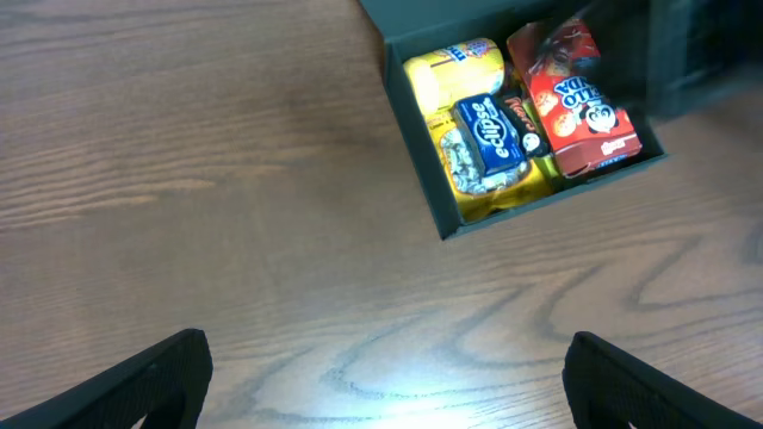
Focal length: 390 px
The blue pack lies roughly 12 inches from the fingertips.
